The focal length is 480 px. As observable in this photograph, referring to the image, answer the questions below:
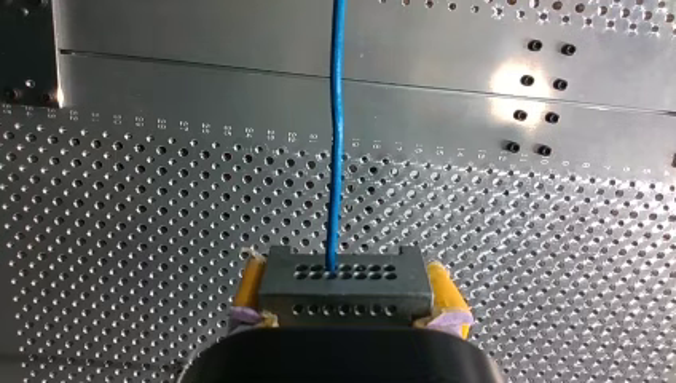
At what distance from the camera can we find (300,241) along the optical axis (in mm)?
480

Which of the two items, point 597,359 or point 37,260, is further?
point 597,359

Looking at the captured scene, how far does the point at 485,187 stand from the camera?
463 mm

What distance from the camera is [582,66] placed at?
0.43m

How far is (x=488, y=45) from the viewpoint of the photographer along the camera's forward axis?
1.388 ft

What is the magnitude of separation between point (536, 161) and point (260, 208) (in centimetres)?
26.7

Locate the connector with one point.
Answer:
(343, 302)

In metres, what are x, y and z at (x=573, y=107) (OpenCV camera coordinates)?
(0.213, -0.089, 0.440)

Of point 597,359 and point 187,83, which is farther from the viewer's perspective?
point 597,359

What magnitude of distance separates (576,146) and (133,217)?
0.43m

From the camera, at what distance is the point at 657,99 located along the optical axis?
439 millimetres

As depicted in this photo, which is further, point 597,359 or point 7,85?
point 597,359

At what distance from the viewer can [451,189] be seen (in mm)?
463

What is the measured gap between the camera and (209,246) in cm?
48.0

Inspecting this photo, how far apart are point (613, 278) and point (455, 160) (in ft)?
0.69

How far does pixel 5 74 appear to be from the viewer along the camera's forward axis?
42.4 cm

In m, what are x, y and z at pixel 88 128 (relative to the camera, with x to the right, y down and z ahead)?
(-0.231, -0.070, 0.443)

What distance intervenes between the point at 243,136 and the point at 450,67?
19.8 cm
